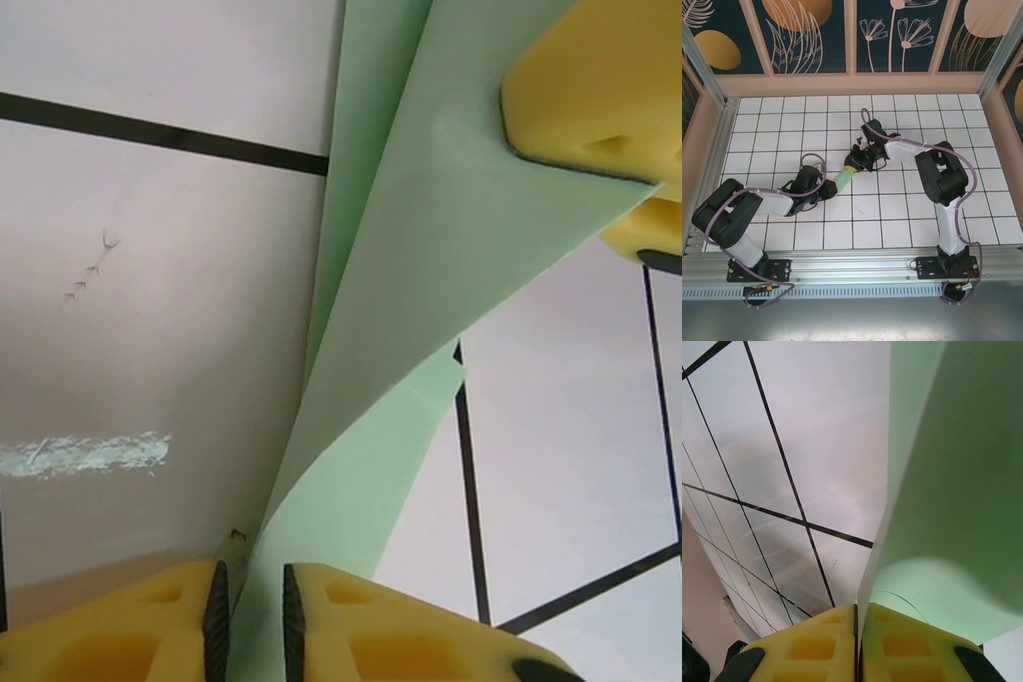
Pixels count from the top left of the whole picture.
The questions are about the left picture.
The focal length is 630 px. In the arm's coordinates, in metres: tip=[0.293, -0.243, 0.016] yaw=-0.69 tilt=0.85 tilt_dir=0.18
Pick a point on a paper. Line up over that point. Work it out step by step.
Paper: at (443, 266)
Going straight down, the gripper lands at: (243, 587)
Gap right in the image ≈ 0.020 m
Gap up in the image ≈ 0.049 m
Image right, in the arm's axes = (cos(yaw), sin(yaw)) = (cos(-0.69), sin(-0.69)) = (0.771, -0.637)
Image up, in the arm's axes = (-sin(yaw), cos(yaw)) = (0.637, 0.771)
Move = gap right × image right + gap up × image up = 0.020 × (0.771, -0.637) + 0.049 × (0.637, 0.771) = (0.047, 0.025) m
Goal = tip + move = (0.293, -0.243) + (0.047, 0.025) = (0.340, -0.218) m
Length of the move = √(0.047² + 0.025²) = 0.053 m
Lined up before moving (within 0.02 m)? 0.053 ≥ 0.02, so no
